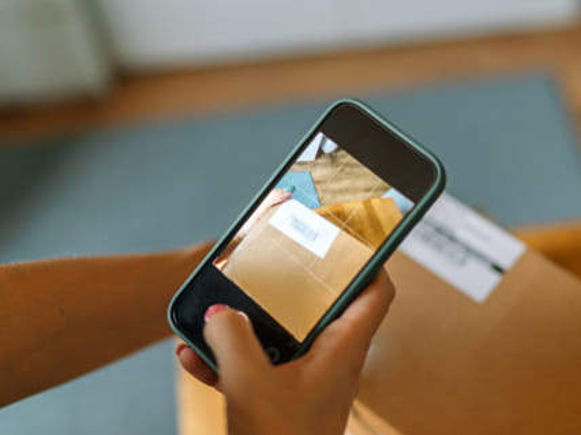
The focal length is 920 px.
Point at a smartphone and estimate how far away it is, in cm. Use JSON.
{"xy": [313, 233], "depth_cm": 45.8}
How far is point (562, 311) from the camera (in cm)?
50.0
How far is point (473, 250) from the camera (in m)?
0.52
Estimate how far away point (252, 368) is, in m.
0.41
